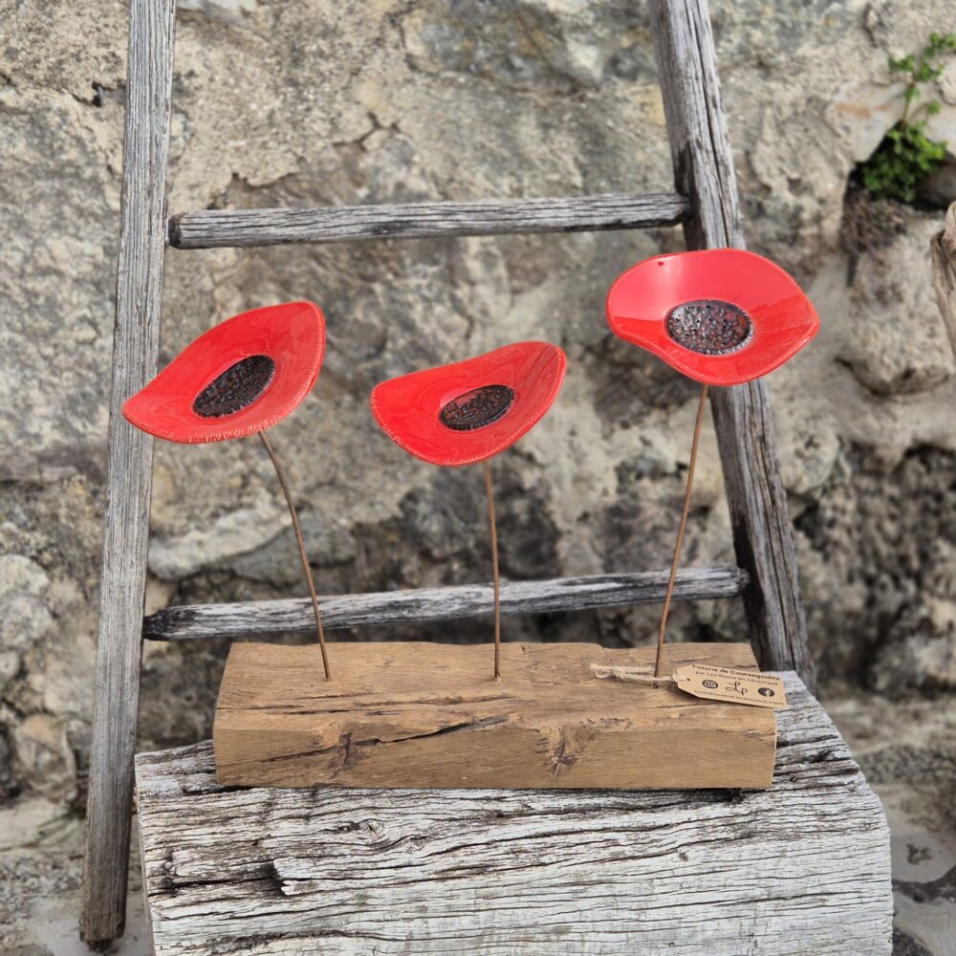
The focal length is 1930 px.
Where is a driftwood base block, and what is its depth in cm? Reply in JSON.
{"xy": [481, 719], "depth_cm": 98.5}
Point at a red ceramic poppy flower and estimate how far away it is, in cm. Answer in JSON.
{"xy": [712, 314], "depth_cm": 99.1}
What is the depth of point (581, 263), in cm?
120.1
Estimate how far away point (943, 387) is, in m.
1.264
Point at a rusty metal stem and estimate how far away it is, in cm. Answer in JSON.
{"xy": [680, 529], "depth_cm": 102.2}
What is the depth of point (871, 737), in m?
1.276
